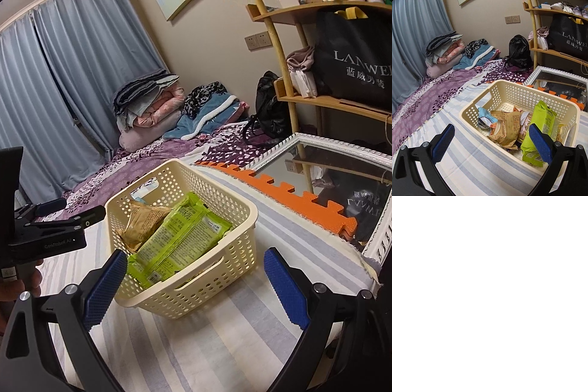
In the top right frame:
[request] How far back from the lens is the light blue packet at <486, 119>, in meters? A rough figure will do. Tell me briefly.
[reply] Around 0.26 metres.
[request] The black backpack at <520, 52> and the cream perforated basket at <521, 93>: distance, in meters? A rough figure will do. Tell me briefly.
[reply] Looks like 0.56 metres.
[request] Which of these two is further from the camera: pixel <465, 33>, the brown snack bag at <506, 126>? Tell me briefly.
[reply] Pixel <465, 33> is further.
[request] Is it more than 0.2 metres from the camera to the cream perforated basket at <521, 93>? (yes/no)
[reply] Yes.
[request] How far do you reckon the brown snack bag at <506, 126> is from the light blue packet at <486, 119>, in meters? A rough figure will do. Tell me briefly.
[reply] About 0.08 metres, straight-line.
